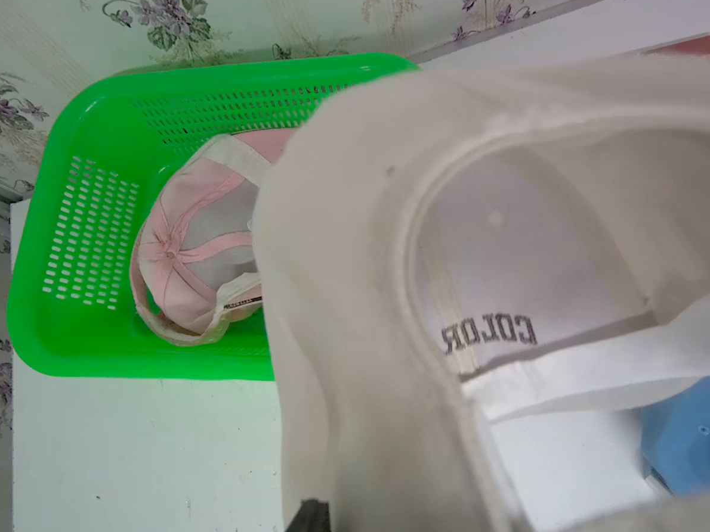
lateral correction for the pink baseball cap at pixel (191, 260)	Left.
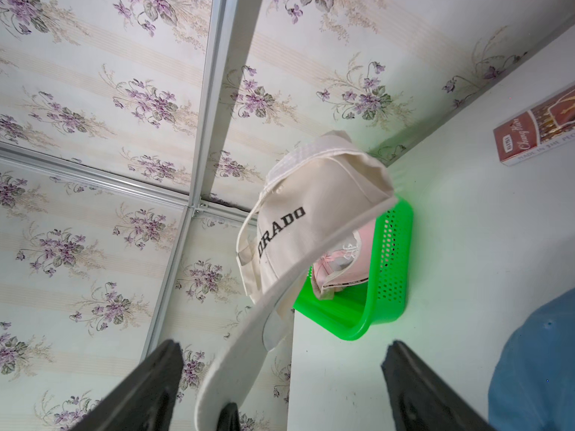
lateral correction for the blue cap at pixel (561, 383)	Right.
